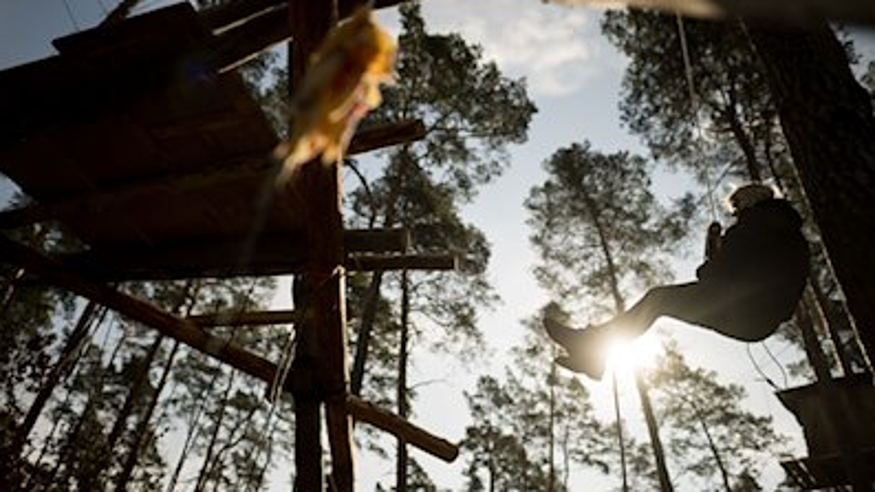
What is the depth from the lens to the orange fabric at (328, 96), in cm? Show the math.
Edges: (383, 25), (276, 179)
True span parallel to the image plane ≈ 20.8 cm
Span in pixels = √((383 − 276)² + (179 − 25)²) = 188 px
Focal length ≈ 600 px
Distance from the camera = focal length × true span / span in pixels = 600 × 20.8 / 188 = 66.4 cm
